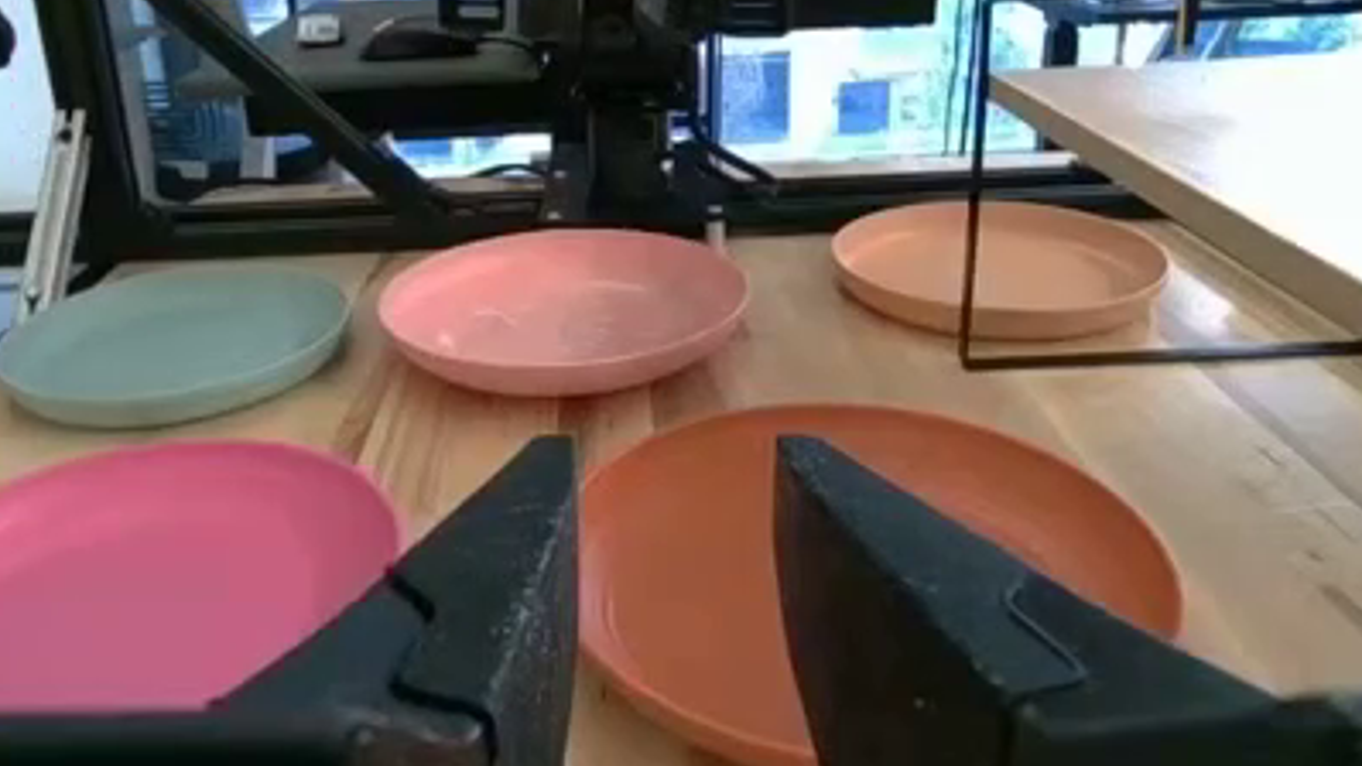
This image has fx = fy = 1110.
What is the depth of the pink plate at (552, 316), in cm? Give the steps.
True size: about 18.9 cm
Opposite edges: (381, 312), (740, 312)
Apparent size = 740 - 381 = 359 px
Distance from the camera = focal length * true size / apparent size = 1110 * 18.9 / 359 = 58.4 cm
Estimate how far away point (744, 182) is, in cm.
78.8
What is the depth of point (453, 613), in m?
0.07
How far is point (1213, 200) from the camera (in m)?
0.31
